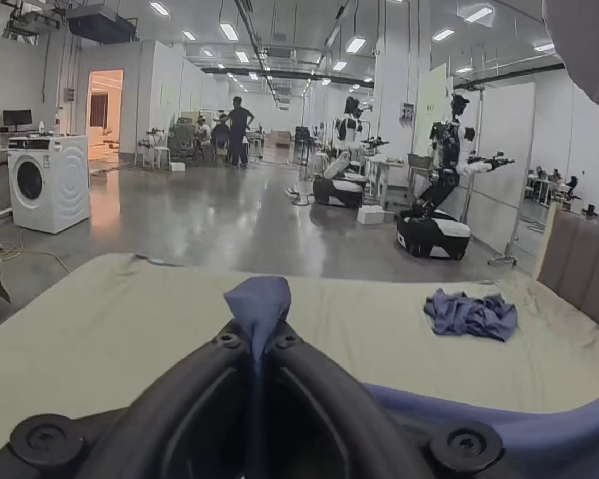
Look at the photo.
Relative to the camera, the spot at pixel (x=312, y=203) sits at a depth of 4.32m.
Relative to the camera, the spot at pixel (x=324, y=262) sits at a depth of 2.47m.
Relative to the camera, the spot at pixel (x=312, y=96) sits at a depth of 7.29m.
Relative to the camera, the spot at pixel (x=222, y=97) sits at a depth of 6.99m.
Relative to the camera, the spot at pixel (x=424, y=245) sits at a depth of 2.62m.
